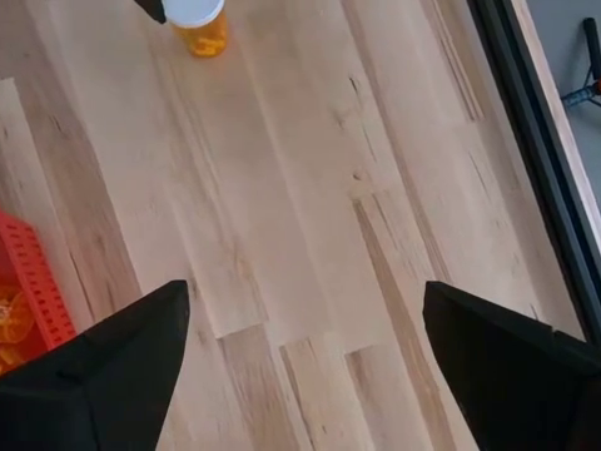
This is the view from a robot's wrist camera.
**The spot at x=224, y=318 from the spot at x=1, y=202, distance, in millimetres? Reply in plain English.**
From the spot at x=224, y=318 to the spot at x=1, y=202 it is 199 mm.

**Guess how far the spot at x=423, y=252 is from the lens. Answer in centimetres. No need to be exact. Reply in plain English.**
Measured from the camera, the spot at x=423, y=252 is 33 cm away.

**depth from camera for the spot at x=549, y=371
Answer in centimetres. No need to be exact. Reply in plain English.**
The spot at x=549, y=371 appears at a camera distance of 7 cm.

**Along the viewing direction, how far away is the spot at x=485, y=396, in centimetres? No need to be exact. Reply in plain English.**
From where the picture was taken, the spot at x=485, y=396 is about 8 cm away.

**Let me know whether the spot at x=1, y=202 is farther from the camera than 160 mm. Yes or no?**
yes

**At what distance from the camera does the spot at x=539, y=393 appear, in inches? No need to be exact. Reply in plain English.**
Looking through the camera, the spot at x=539, y=393 is about 3 in away.

